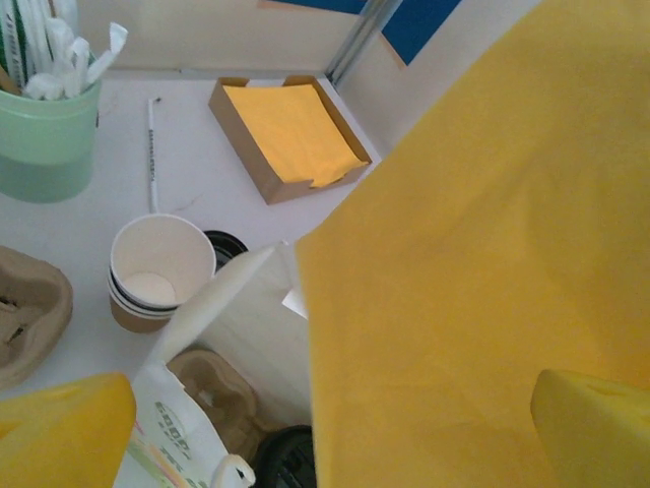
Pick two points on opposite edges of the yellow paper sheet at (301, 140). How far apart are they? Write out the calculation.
Physical size ≈ 20.4 cm
Opposite edges: (263, 87), (332, 182)
Apparent size = sqrt((332 - 263)^2 + (182 - 87)^2) = 117 px
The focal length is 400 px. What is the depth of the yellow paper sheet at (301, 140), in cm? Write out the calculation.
Distance = focal length * physical size / apparent size = 400 * 20.4 / 117 = 69.7 cm
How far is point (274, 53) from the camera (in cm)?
77.5
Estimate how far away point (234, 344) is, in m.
0.39
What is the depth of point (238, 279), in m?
0.24
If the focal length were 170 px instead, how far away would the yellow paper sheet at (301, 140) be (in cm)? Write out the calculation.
Distance = focal length * physical size / apparent size = 170 * 20.4 / 117 = 29.6 cm
